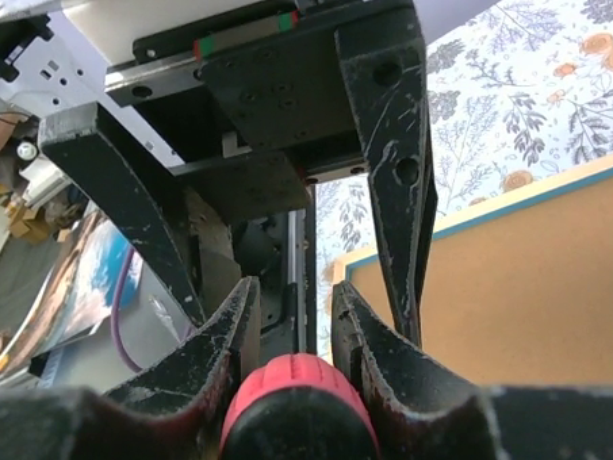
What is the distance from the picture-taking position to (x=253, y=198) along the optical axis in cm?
21.7

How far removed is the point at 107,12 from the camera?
0.467 feet

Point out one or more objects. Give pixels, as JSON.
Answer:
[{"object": "red-handled screwdriver", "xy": [299, 444]}]

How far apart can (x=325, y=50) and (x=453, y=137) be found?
0.457m

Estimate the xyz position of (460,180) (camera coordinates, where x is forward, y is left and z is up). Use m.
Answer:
(0.531, -0.154, 0.049)

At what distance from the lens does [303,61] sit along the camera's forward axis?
150 mm

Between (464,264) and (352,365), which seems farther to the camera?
(464,264)

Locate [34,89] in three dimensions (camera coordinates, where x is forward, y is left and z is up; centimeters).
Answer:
(44.1, 22.8, 11.8)

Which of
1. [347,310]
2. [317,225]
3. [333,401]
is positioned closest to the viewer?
[333,401]

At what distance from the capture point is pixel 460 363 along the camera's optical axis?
1.332ft

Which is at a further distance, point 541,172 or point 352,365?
point 541,172

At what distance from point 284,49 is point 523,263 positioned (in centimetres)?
34.2

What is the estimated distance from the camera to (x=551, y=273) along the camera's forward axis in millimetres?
404

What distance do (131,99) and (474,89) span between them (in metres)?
0.513

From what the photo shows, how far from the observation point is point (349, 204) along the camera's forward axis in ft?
2.026

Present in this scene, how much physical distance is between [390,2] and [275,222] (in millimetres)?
537

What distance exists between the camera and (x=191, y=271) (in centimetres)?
18.5

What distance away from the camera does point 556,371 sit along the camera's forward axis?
0.358 meters
